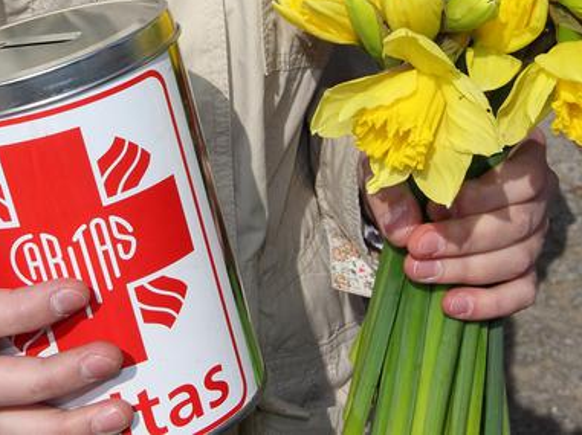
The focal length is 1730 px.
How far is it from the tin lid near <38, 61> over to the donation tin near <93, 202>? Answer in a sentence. I get 2.2 inches.
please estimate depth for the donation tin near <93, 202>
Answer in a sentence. It's 24.4 inches away.
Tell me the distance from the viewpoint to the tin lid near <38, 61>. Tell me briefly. Looks like 24.7 inches.
